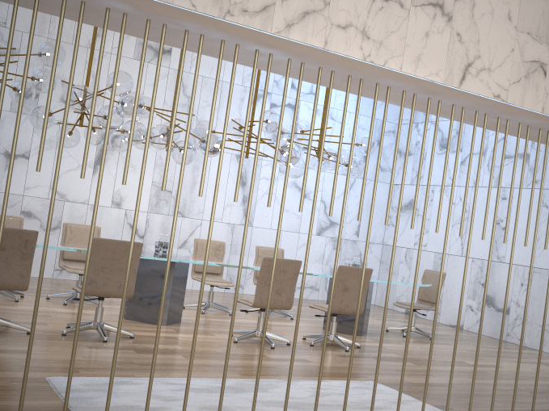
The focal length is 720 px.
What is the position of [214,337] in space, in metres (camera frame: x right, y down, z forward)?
(-0.67, 1.49, 8.14)

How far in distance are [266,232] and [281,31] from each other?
30.0 feet

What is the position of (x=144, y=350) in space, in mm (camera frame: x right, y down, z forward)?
(-1227, 1376, 6862)

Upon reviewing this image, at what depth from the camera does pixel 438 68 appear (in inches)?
194

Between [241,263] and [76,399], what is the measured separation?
148 centimetres

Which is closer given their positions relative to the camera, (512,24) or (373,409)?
(512,24)

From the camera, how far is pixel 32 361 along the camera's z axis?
587cm

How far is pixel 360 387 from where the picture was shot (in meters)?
6.38

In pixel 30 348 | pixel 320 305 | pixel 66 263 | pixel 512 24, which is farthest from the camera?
pixel 66 263

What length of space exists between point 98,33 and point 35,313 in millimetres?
8609

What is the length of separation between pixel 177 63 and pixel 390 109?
15.0 ft

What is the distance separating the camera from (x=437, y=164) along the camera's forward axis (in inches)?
530

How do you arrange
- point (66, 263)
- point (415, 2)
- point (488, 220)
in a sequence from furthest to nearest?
1. point (488, 220)
2. point (66, 263)
3. point (415, 2)

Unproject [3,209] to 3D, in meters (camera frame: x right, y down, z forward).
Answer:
(-1.45, 0.02, 3.93)

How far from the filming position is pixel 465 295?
1234cm

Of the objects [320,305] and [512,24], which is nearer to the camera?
[512,24]

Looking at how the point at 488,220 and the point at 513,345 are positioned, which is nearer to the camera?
the point at 513,345

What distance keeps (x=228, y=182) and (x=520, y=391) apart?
6998 millimetres

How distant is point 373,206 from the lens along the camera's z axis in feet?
16.6

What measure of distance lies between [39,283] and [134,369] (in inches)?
87.2

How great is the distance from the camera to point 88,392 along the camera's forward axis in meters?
5.08

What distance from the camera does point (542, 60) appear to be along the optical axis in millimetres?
5410

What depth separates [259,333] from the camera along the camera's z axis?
8.16m
